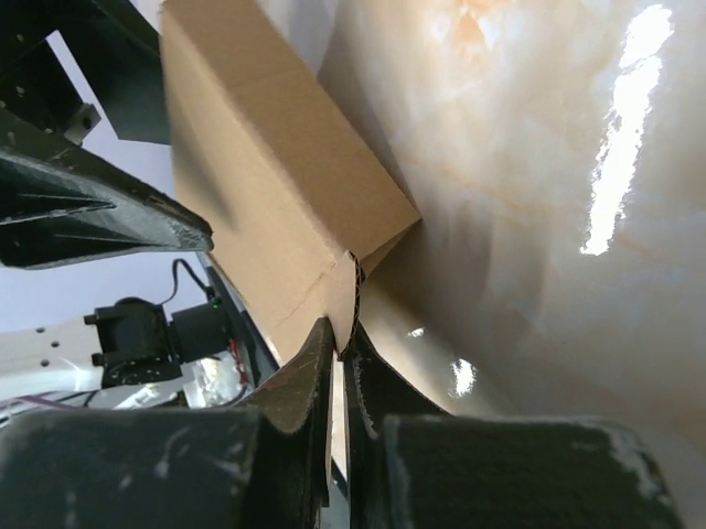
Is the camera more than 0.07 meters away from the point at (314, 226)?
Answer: Yep.
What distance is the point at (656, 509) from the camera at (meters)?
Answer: It's roughly 0.030 meters from the lens.
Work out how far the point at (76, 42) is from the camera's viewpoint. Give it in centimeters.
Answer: About 17.5 centimeters.
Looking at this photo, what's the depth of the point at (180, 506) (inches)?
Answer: 1.2 inches or so.
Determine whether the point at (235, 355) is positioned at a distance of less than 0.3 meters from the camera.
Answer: Nope.
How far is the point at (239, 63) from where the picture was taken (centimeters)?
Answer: Somewhere near 12.2 centimeters.
